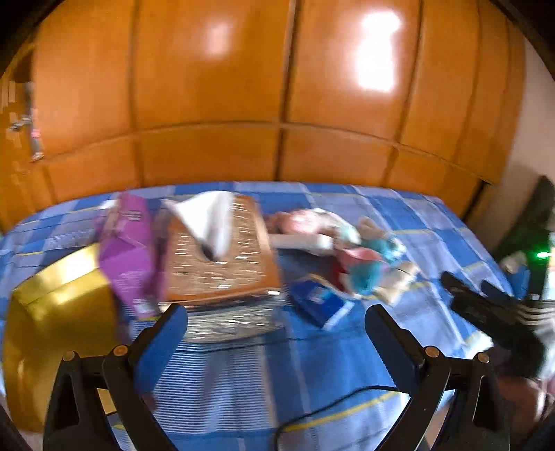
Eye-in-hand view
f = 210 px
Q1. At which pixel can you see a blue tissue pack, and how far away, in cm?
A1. <321, 305>, 26.5 cm

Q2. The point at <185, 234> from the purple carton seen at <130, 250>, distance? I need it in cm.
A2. Best guess: 6.8 cm.

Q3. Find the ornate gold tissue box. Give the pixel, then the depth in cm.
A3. <219, 260>, 20.2 cm

